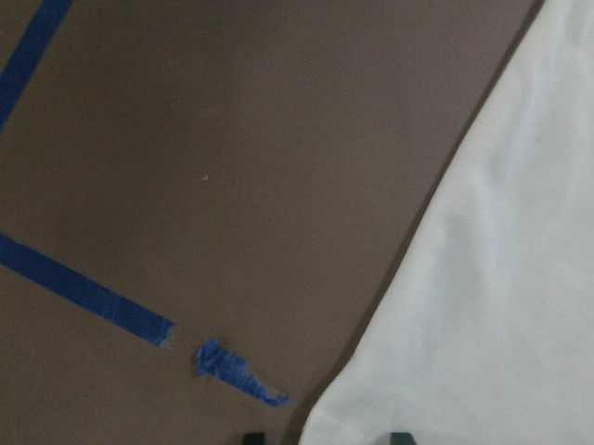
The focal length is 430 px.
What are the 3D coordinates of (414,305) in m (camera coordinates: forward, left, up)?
(0.153, -0.041, -0.028)

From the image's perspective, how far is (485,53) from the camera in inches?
6.15

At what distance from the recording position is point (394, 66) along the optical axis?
156 millimetres

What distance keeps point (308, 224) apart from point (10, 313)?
0.362 ft

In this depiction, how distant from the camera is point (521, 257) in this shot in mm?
153

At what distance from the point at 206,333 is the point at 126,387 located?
0.112 ft

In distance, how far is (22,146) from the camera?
0.154 metres

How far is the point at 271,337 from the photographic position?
153 mm

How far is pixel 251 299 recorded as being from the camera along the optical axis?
153mm

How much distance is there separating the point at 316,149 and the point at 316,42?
39 mm

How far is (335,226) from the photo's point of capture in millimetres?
154

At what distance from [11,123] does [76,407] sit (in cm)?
10.4

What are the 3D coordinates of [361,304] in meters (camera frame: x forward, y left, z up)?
(0.153, -0.023, -0.028)

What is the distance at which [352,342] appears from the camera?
0.153 meters

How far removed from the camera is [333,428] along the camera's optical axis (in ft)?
0.497

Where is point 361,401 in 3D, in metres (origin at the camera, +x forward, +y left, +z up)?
(0.152, -0.022, -0.062)

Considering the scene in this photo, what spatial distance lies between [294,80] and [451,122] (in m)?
0.059
